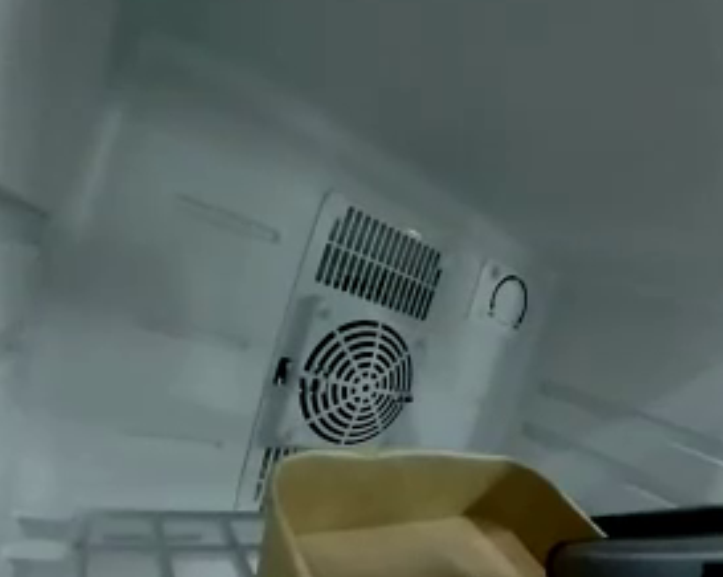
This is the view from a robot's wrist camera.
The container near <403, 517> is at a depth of 0.135 meters.
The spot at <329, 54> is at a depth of 0.170 meters.
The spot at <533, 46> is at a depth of 0.127 meters.
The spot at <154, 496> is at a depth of 0.187 meters.
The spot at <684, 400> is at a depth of 0.224 meters.
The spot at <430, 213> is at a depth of 0.267 meters.
